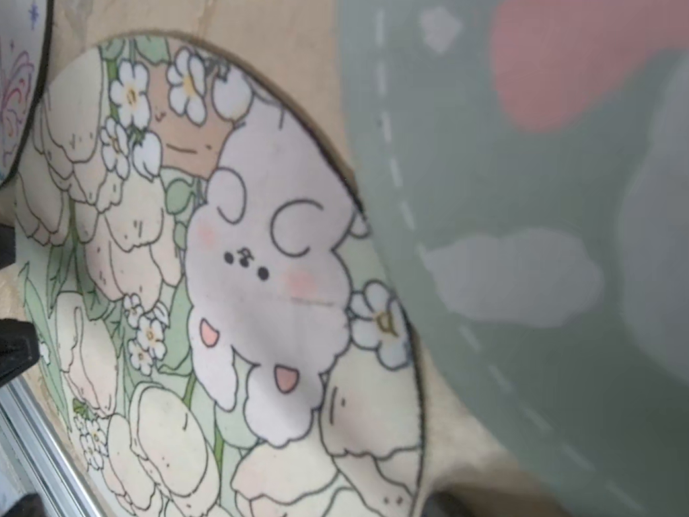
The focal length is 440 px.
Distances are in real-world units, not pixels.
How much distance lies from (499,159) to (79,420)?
196 millimetres

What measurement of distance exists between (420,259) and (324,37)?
0.152ft

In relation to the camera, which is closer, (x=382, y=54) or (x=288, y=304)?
(x=382, y=54)

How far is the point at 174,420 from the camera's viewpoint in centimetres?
14.6

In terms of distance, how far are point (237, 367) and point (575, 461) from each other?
3.11 inches

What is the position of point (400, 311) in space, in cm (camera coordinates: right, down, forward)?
(1.0, 1.1, 9.9)

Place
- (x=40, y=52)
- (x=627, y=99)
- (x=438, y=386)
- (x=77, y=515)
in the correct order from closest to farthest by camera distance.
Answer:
(x=627, y=99), (x=438, y=386), (x=40, y=52), (x=77, y=515)

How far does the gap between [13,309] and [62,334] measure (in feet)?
0.161

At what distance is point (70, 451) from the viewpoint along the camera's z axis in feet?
0.633

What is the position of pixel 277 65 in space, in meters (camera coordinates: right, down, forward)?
(-0.016, -0.040, 0.100)

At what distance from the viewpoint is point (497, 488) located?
9.8 cm

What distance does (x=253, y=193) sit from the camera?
0.110 m

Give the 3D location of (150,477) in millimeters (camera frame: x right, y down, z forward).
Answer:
(-76, 81, 161)

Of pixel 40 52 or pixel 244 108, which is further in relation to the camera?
pixel 40 52

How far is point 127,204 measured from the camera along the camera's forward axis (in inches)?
5.29

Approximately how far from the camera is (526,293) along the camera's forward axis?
0.088 m

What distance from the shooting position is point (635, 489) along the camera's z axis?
3.44 inches

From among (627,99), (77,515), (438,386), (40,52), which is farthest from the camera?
(77,515)

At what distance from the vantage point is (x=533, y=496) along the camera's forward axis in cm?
9.5

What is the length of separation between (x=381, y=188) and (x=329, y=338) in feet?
0.117

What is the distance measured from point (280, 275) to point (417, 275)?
0.112ft

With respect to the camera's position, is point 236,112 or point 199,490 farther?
point 199,490

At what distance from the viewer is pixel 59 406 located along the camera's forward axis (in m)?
0.190
